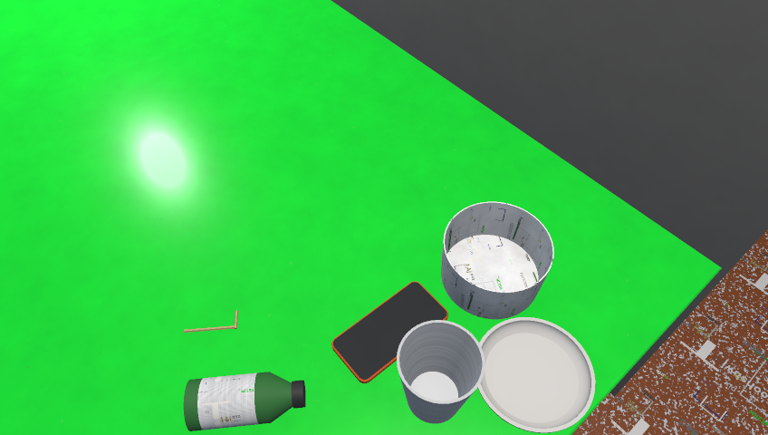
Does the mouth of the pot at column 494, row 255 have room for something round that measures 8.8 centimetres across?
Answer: yes
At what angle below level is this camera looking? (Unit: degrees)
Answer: 53°
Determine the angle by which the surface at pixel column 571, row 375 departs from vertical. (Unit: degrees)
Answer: 90°
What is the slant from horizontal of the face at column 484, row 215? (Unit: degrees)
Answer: 88°
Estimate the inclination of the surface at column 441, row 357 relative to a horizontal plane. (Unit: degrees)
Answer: 82°
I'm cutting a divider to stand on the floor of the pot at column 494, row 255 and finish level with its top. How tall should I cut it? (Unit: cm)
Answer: 7.0 centimetres
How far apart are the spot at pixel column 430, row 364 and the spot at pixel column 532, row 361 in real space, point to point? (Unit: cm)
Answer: 12.8 centimetres
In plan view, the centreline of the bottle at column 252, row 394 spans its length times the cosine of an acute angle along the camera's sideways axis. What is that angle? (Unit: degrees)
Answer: 6°
